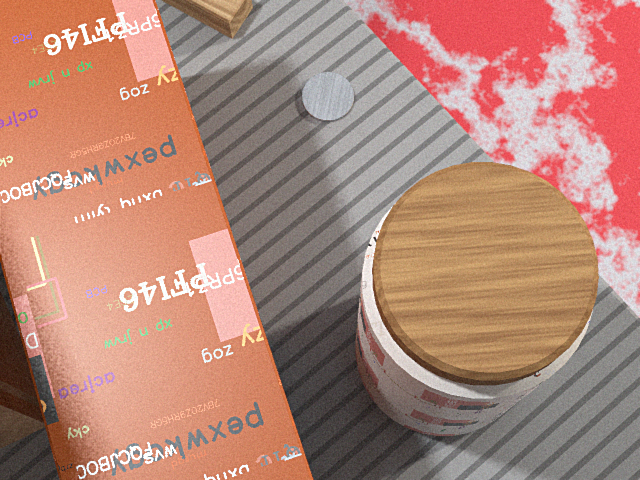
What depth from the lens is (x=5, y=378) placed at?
15.98 inches

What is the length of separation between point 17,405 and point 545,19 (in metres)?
0.878

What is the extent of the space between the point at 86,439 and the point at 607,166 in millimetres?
910

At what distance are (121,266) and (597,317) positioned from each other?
23.3 cm

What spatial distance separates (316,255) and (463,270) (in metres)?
0.159

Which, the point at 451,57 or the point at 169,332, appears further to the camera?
the point at 451,57

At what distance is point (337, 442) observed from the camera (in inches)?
18.06

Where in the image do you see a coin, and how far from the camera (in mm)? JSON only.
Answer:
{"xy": [327, 96], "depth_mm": 496}

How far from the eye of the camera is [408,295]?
1.063 ft

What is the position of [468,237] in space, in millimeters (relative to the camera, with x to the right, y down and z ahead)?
(43, -1, 328)

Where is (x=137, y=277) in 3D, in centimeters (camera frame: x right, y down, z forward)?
(-5.1, 1.0, 31.3)

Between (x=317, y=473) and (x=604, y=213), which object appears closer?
(x=317, y=473)

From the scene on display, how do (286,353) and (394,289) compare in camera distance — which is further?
(286,353)

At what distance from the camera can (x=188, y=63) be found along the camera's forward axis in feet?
1.649

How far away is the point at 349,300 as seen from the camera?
18.66 inches

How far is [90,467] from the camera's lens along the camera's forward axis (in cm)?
30.0

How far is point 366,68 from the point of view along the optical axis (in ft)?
1.644

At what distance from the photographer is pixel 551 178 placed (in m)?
1.130
